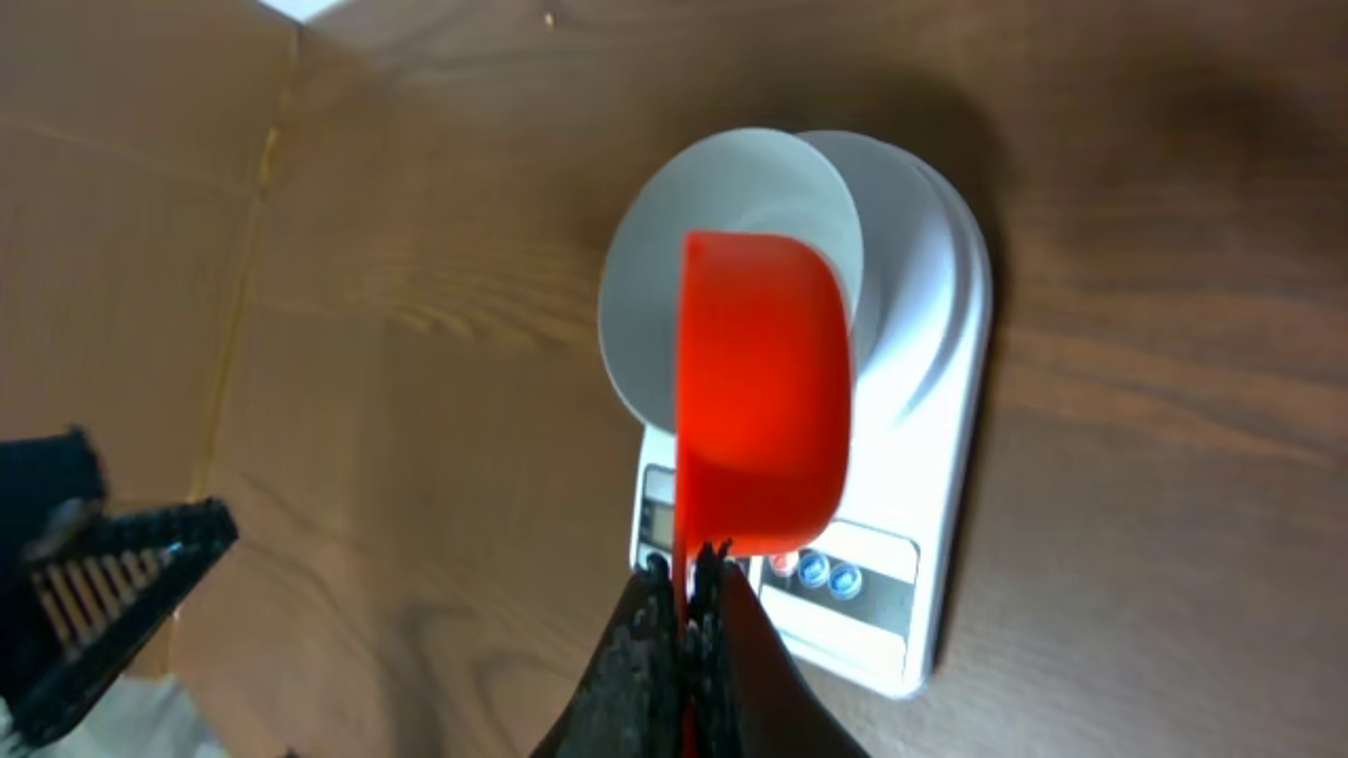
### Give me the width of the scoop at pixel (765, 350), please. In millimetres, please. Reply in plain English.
The scoop at pixel (765, 350) is approximately 26 mm in width.

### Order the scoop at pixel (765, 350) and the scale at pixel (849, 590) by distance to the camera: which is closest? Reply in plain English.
Comparing the scoop at pixel (765, 350) with the scale at pixel (849, 590), the nearer to the camera is the scoop.

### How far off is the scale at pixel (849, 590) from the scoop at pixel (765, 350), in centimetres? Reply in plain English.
Measured point to point, the scoop at pixel (765, 350) and the scale at pixel (849, 590) are 20 cm apart.

